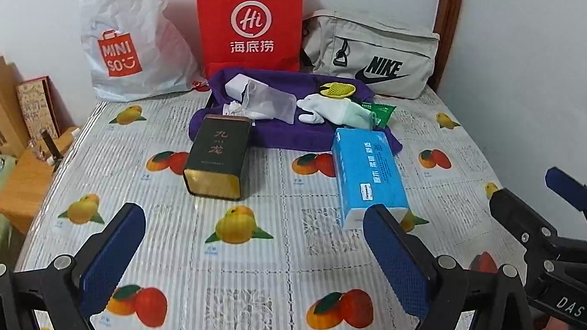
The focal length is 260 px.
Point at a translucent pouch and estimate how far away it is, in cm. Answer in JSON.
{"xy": [267, 101], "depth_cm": 51.8}
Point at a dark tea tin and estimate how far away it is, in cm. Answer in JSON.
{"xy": [218, 158], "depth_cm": 35.5}
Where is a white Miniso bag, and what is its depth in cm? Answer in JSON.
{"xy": [125, 38], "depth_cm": 44.3}
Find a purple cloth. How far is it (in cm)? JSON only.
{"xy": [284, 133], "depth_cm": 44.0}
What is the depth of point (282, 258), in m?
0.306
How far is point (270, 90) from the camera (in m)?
0.540
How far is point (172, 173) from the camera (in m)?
0.414
